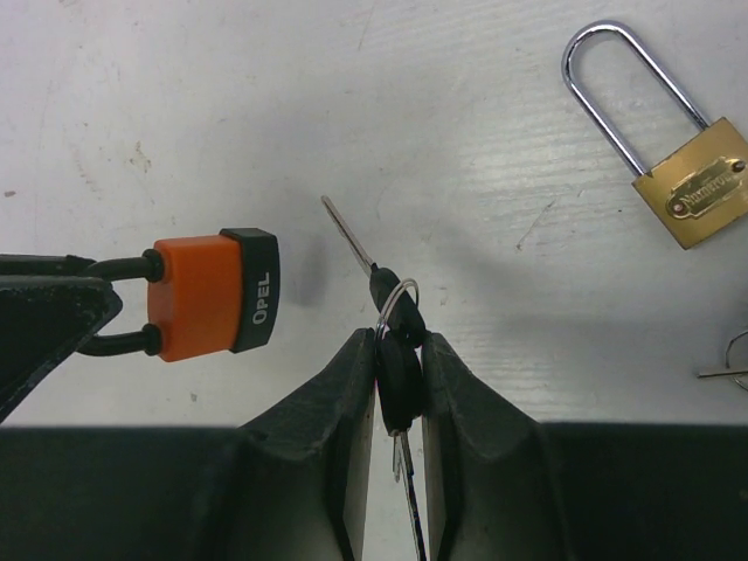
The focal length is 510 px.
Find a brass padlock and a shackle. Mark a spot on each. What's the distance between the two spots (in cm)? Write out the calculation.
Brass padlock: pixel (712, 181), depth: about 14.3 cm
Shackle: pixel (605, 26), depth: about 15.7 cm
Offset in the image plane: about 5.7 cm
Depth offset = 15.7 - 14.3 = 1.4 cm
Straight-line distance = sqrt(offset in the image plane^2 + depth offset^2) = sqrt(5.7^2 + 1.4^2) = 5.9 cm
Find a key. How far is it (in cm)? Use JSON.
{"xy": [406, 321], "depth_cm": 13.2}
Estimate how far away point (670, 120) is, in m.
0.155
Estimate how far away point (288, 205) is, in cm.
22.3
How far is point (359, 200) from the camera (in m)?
0.207
